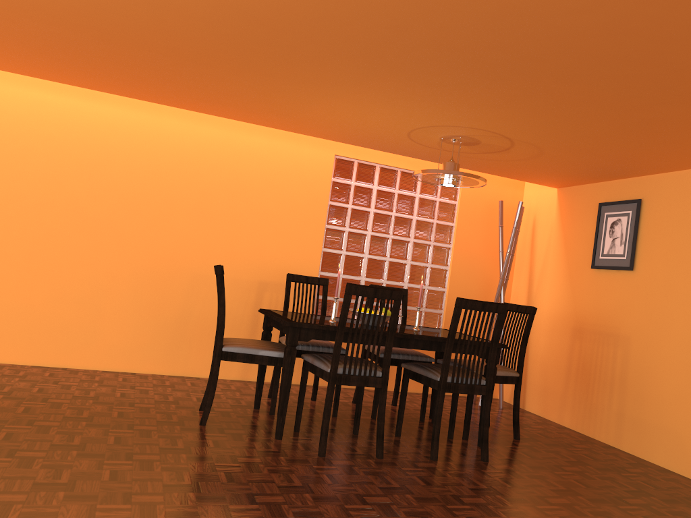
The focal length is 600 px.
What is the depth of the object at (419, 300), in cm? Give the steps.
Edge pixels: (423, 276), (415, 332)
Physical size ≈ 32.6 cm
Size in pixels = √((423 − 415)² + (332 − 276)²) = 57 px
Depth = focal length × physical size / size in pixels = 600 × 32.6 / 57 = 343.2 cm
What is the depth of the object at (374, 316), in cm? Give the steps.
Edge pixels: (353, 315), (390, 317)
Physical size ≈ 21.1 cm
Size in pixels = √((390 − 353)² + (317 − 315)²) = 37 px
Depth = focal length × physical size / size in pixels = 600 × 21.1 / 37 = 342.2 cm
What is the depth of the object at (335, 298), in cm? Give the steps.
Edge pixels: (340, 263), (330, 322)
Physical size ≈ 32.0 cm
Size in pixels = √((340 − 330)² + (322 − 263)²) = 60 px
Depth = focal length × physical size / size in pixels = 600 × 32.0 / 60 = 320.0 cm
